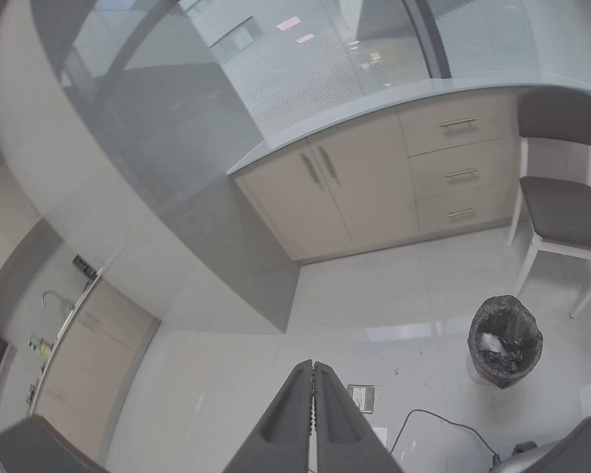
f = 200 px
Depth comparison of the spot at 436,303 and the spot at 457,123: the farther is the spot at 436,303.
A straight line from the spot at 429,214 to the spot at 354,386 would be 0.882 m long.
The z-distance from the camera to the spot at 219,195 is 0.868 m.
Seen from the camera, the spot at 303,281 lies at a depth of 1.292 m.
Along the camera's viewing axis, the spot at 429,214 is 0.886 m out.
